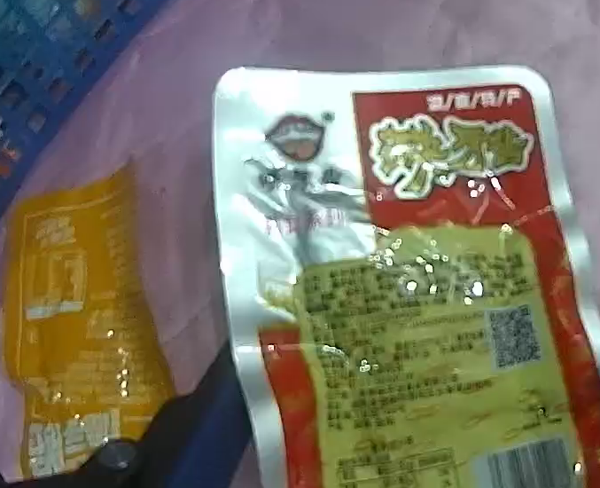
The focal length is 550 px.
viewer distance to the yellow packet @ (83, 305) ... 137 mm
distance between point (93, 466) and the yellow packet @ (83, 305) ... 63 mm
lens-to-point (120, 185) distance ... 149 mm
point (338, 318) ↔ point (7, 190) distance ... 117 mm
